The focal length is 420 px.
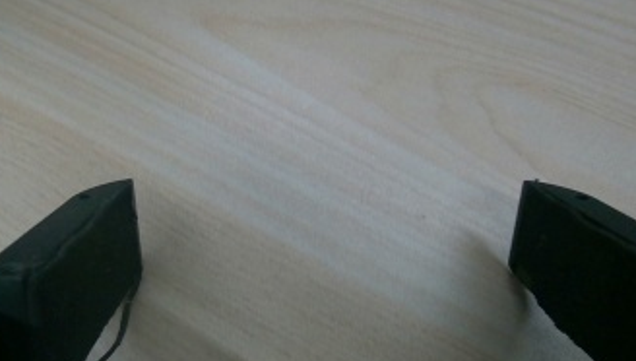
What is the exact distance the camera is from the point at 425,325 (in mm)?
97

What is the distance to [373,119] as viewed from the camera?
0.12 meters

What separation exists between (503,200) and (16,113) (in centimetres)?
13.5

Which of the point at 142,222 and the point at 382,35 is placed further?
the point at 382,35

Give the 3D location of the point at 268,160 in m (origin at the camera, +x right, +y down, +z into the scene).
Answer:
(-0.013, -0.005, 0.112)

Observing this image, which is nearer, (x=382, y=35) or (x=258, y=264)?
(x=258, y=264)

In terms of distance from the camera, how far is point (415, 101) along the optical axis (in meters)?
0.12

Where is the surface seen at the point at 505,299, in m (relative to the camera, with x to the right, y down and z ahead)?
(0.043, 0.028, 0.101)

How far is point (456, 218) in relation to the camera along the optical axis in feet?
0.36

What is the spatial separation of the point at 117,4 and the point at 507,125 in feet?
0.42

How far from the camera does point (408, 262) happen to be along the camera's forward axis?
0.338 feet

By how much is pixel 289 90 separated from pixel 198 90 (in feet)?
0.09

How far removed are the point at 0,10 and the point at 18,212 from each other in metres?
0.08

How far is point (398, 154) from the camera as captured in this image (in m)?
0.12

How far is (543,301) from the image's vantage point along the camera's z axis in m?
0.08

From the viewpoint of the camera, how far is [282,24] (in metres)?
0.13

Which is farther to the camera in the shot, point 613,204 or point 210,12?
point 210,12

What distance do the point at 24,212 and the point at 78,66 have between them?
4.7 cm

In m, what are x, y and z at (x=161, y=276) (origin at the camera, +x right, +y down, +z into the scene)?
(-0.037, 0.022, 0.097)

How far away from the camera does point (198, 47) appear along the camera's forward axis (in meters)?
0.13
